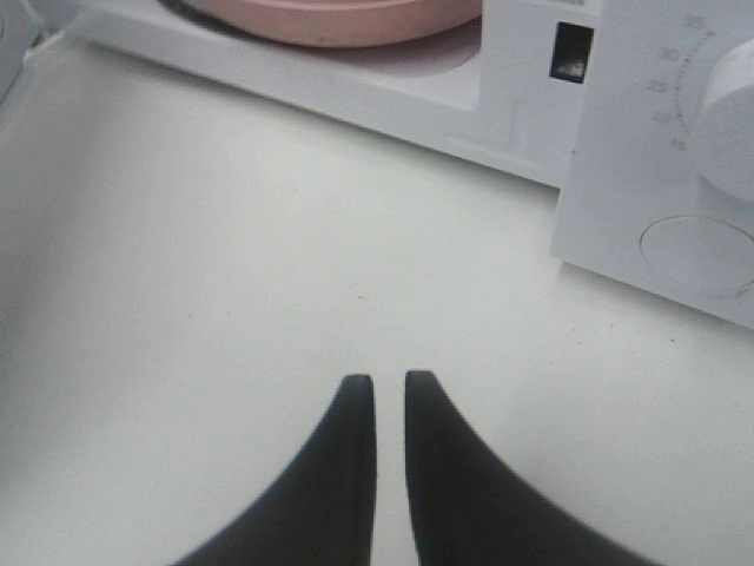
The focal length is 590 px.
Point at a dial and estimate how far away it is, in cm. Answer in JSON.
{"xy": [723, 129], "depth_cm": 13.5}
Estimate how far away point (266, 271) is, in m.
0.262
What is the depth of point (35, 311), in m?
0.261
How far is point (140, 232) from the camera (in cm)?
28.2
